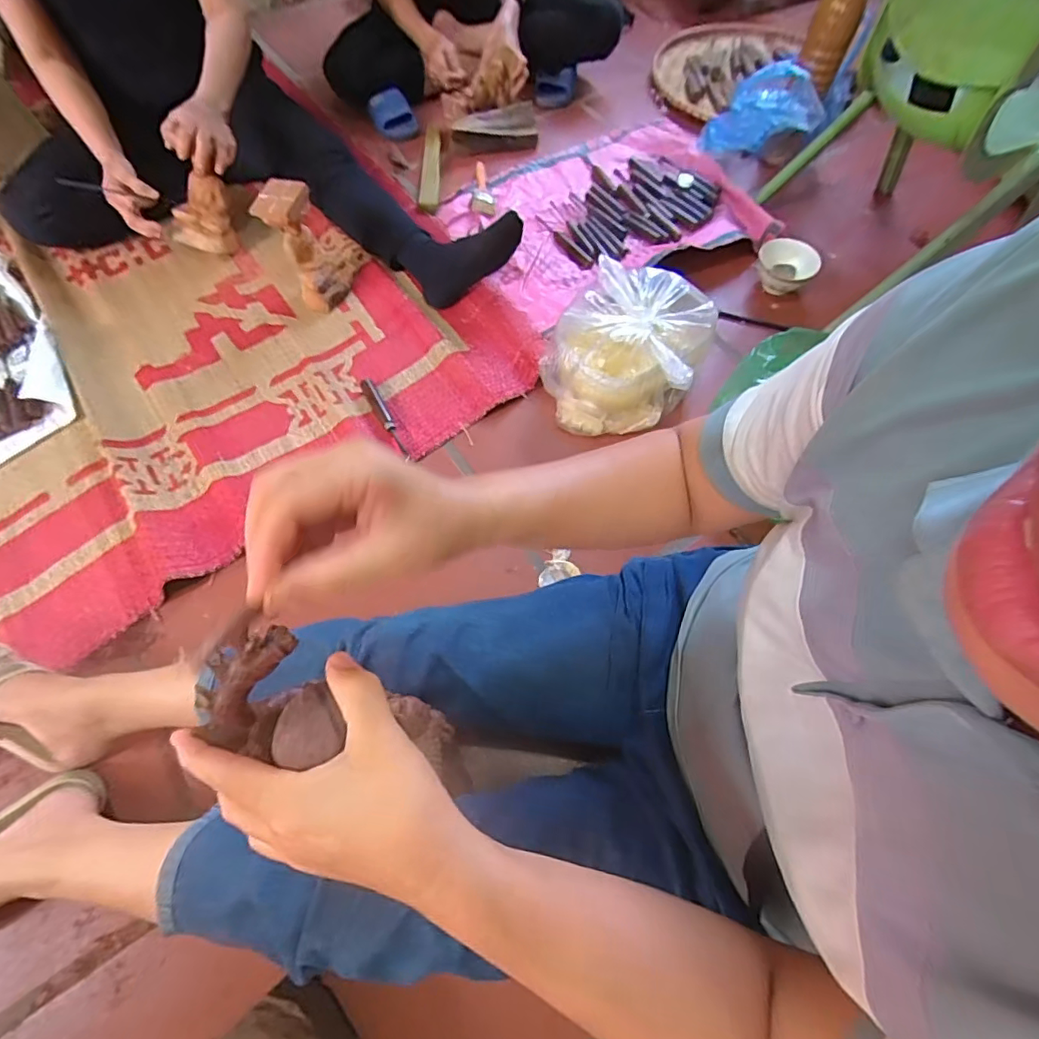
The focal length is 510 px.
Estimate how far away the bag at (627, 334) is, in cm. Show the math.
Edge pixels: (662, 268), (585, 436)
True size ~ 29.1 cm
Size in the image = sqrt((662 - 585)**2 + (436 - 268)**2) = 185 px
Depth = focal length * true size / size in the image = 510 * 29.1 / 185 = 80.2 cm
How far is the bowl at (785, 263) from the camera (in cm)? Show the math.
Edge pixels: (756, 266), (822, 266)
True size ~ 11.9 cm
Size in the image = 822 - 756 = 66 px
Depth = focal length * true size / size in the image = 510 * 11.9 / 66 = 92.0 cm
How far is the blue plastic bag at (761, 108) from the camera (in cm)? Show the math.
Edge pixels: (699, 146), (820, 97)
True size ~ 25.5 cm
Size in the image = sqrt((820 - 699)**2 + (146 - 97)**2) = 131 px
Depth = focal length * true size / size in the image = 510 * 25.5 / 131 = 99.3 cm
